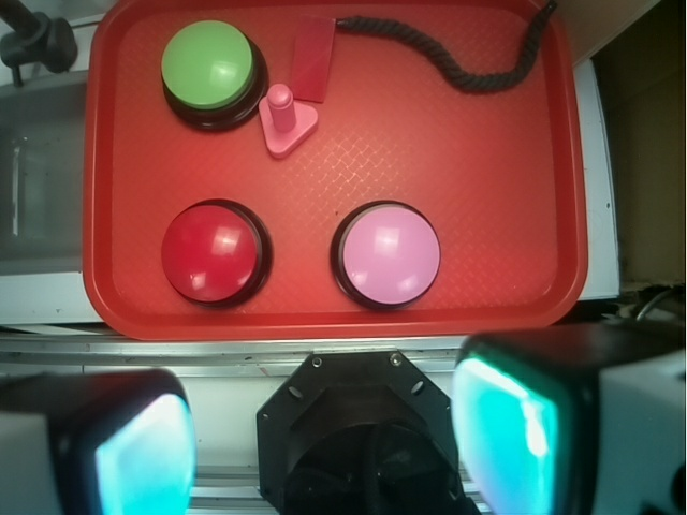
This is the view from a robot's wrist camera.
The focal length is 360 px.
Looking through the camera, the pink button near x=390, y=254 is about 25.7cm away.
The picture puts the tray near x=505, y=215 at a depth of 29.4cm.
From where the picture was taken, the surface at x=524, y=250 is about 29.3cm away.
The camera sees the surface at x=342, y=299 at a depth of 29.0cm.
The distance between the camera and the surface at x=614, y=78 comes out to 29.1cm.
